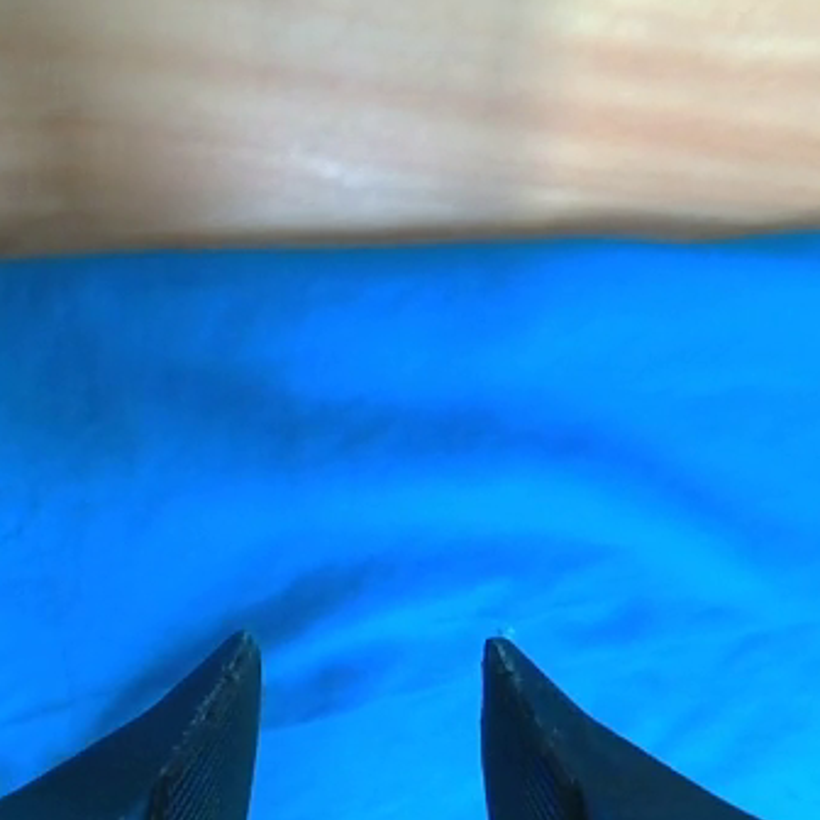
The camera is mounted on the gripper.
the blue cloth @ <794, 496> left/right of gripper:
right
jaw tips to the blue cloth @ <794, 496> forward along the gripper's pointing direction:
8.7 centimeters
